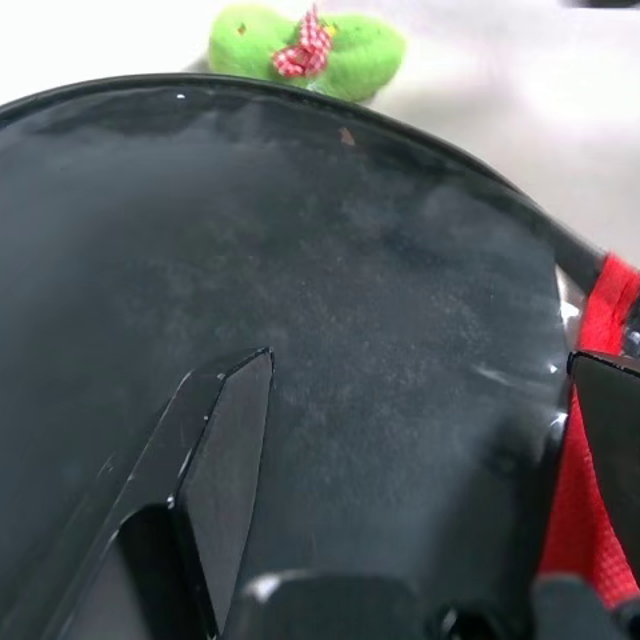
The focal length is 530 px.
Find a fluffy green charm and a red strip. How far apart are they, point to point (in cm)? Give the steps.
Fluffy green charm: pixel (248, 32), depth: about 19.9 cm
Red strip: pixel (583, 546), depth: about 9.3 cm
Gap across the image: about 17.4 cm
Depth gap = 19.9 - 9.3 = 10.6 cm
Total distance = sqrt(gap across the image^2 + depth gap^2) = sqrt(17.4^2 + 10.6^2) = 20.4 cm
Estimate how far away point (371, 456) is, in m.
0.103
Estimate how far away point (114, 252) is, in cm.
12.5
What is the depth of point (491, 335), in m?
0.127
